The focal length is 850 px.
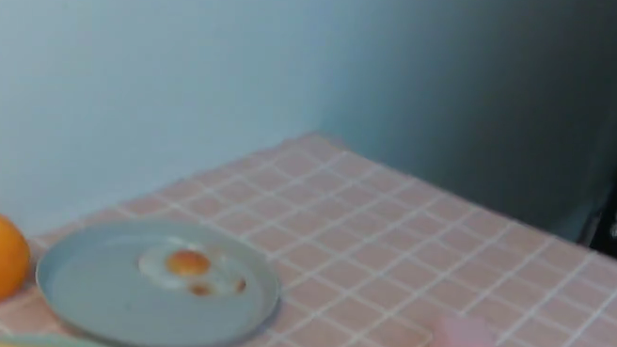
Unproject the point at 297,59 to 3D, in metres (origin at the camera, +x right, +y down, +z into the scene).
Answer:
(-0.012, -0.122, 0.931)

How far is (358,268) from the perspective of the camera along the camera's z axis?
2.453 ft

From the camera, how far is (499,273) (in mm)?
780

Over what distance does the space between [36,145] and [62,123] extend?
29 millimetres

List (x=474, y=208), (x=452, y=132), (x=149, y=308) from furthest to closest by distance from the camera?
(x=452, y=132)
(x=474, y=208)
(x=149, y=308)

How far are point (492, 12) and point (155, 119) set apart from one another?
656 mm

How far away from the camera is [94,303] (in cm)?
62.1

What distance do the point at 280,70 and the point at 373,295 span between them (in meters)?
0.306

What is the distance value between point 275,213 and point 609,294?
0.305 meters

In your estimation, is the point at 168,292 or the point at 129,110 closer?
the point at 168,292

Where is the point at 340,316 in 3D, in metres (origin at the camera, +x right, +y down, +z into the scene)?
(0.025, 0.113, 0.671)

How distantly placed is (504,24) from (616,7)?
450mm

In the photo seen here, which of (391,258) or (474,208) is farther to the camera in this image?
(474,208)

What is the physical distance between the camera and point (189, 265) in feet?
2.262

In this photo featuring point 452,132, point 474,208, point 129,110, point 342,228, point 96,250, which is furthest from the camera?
point 452,132

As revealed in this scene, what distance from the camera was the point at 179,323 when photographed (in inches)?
24.37

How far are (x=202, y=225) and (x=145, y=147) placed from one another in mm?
92

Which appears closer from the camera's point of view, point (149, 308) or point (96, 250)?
point (149, 308)

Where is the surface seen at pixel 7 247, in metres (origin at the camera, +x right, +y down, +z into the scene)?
(-0.219, 0.053, 0.598)

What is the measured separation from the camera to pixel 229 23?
0.820 m

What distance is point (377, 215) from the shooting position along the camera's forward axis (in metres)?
0.848

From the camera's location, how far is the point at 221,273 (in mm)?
691

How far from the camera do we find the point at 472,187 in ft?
4.732
